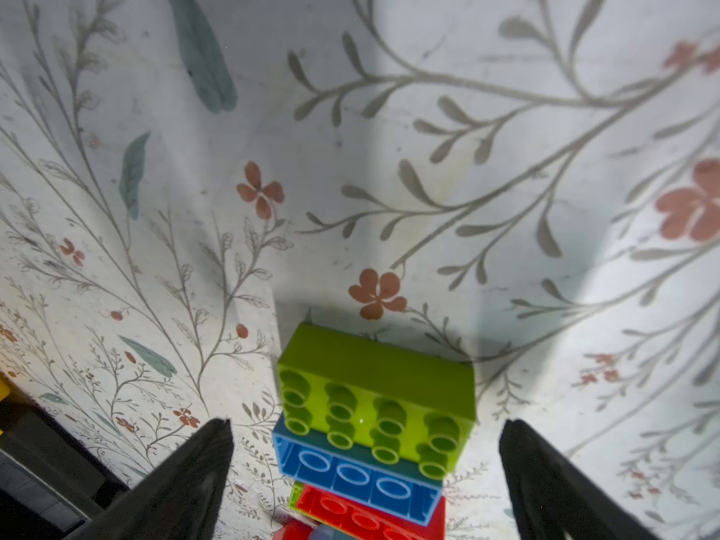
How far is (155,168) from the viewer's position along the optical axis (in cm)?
9.8

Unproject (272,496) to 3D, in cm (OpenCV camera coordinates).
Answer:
(-6.3, 15.2, 22.3)

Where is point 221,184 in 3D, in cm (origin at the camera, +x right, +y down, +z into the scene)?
(-4.2, -2.4, 9.4)

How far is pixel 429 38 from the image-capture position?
0.198 ft

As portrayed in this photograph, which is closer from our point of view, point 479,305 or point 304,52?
point 304,52

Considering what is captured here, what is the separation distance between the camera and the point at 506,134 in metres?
0.065

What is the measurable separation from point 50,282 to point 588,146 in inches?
8.71

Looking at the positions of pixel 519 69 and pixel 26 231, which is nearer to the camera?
pixel 519 69

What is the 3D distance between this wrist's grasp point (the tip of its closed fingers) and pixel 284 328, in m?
0.050

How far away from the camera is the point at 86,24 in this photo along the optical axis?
7.9 centimetres

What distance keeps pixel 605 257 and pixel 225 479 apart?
4.76 inches

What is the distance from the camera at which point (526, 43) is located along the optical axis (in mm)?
56

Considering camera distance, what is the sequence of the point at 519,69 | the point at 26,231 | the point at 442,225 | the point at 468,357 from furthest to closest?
the point at 26,231 → the point at 468,357 → the point at 442,225 → the point at 519,69

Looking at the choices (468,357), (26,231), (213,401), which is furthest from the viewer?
(213,401)

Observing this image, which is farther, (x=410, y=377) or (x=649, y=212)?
(x=410, y=377)

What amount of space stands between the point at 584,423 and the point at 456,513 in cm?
9.6

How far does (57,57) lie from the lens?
8.7 centimetres

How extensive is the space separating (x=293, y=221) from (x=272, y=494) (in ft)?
0.694

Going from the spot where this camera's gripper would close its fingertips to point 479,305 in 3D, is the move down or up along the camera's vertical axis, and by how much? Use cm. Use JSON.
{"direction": "up", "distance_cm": 3.9}

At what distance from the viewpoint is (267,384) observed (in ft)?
0.480

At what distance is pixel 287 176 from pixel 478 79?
53 millimetres

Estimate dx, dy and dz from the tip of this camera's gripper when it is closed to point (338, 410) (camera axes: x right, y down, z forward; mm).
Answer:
(-11, -5, 7)

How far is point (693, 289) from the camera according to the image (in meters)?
0.070

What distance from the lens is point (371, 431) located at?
0.105 meters

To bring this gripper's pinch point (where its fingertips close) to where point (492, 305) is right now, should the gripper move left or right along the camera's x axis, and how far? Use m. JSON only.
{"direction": "right", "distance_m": 0.036}

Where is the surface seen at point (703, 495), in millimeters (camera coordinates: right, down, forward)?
(122, 75, 105)

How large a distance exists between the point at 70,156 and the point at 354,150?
10.1cm
